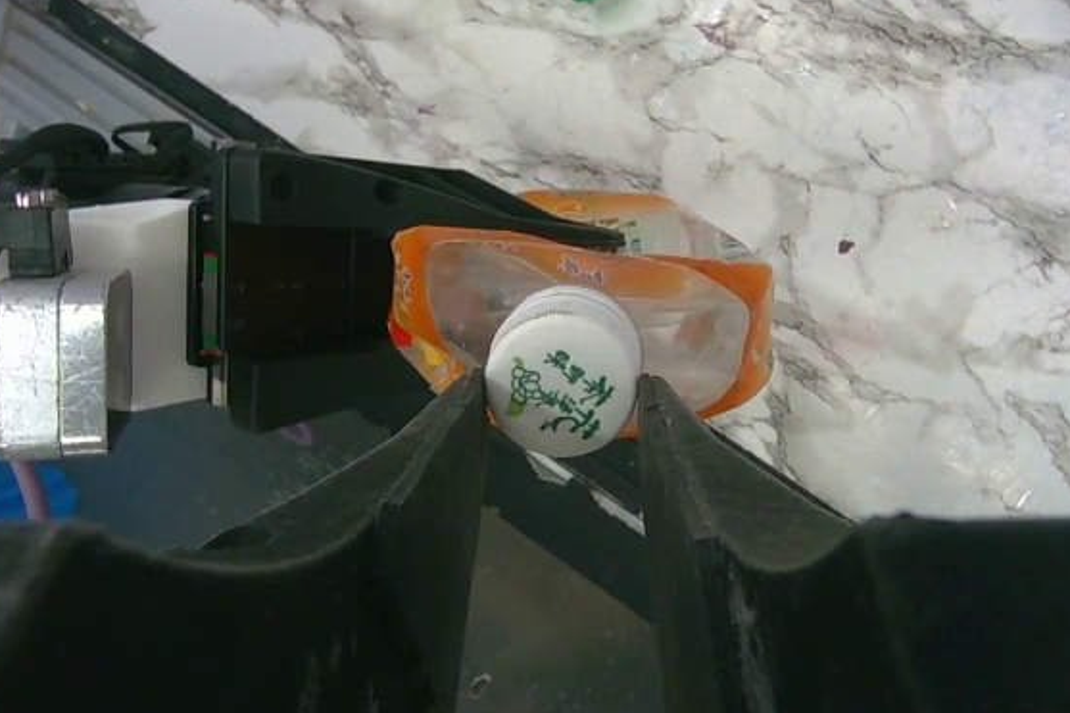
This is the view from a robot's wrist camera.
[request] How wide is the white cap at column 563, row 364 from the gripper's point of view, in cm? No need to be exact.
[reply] The white cap at column 563, row 364 measures 3cm across.
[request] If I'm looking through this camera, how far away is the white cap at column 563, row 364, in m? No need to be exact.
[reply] The estimated depth of the white cap at column 563, row 364 from the camera is 0.14m.
